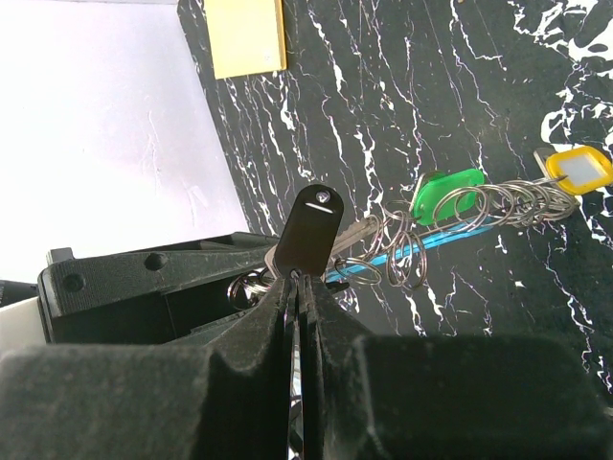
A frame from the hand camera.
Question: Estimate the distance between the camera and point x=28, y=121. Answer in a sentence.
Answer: Measured from the camera, point x=28, y=121 is 61.8 cm away.

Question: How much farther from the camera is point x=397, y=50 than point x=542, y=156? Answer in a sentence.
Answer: Subtracting the depth of point x=542, y=156 from that of point x=397, y=50 gives 8.0 cm.

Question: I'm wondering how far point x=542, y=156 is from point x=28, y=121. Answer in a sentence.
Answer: From point x=28, y=121 to point x=542, y=156 it is 73.4 cm.

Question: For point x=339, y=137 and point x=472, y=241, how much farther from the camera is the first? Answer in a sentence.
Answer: Subtracting the depth of point x=472, y=241 from that of point x=339, y=137 gives 11.1 cm.

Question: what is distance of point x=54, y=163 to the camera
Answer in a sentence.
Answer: The range from the camera to point x=54, y=163 is 62.8 cm.

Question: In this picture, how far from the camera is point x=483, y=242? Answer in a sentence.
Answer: As far as I can tell, point x=483, y=242 is 32.0 cm from the camera.

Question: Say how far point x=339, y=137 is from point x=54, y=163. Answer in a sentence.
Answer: Between point x=339, y=137 and point x=54, y=163, the distance is 50.1 cm.

